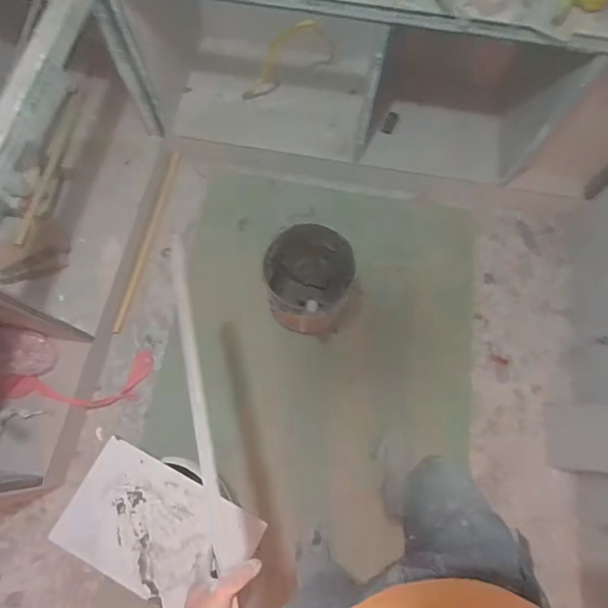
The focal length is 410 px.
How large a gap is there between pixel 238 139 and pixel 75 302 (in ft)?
3.093

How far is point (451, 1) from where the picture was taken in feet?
3.601

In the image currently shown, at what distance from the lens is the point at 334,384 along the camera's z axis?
148.1cm

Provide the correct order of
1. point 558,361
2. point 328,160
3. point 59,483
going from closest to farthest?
point 59,483 → point 558,361 → point 328,160

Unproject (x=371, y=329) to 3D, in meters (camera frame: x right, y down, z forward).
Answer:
(0.257, 0.096, 1.553)

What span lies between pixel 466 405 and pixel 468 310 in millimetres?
344

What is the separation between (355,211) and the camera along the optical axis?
1.634 meters

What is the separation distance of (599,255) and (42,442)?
2.094m

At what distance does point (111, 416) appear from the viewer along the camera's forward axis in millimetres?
1409

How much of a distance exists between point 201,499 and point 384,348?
0.817 m

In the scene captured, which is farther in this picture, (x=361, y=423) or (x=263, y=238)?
(x=263, y=238)

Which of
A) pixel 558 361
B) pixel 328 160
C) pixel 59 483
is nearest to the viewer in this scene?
pixel 59 483

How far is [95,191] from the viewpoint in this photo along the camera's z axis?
1511 millimetres

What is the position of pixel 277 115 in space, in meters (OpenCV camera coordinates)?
(-0.116, -0.809, 1.763)

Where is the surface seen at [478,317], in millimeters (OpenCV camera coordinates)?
(644, 49, 1513)

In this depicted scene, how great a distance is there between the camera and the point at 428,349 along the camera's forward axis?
152.0cm

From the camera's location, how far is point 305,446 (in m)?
1.449

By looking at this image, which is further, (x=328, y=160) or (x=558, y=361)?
(x=328, y=160)

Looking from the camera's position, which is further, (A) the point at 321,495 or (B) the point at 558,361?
(B) the point at 558,361

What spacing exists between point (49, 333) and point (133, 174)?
0.659 m

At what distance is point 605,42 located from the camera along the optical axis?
1182 millimetres

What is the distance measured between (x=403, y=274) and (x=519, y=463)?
2.596 feet

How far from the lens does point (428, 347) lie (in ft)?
4.993
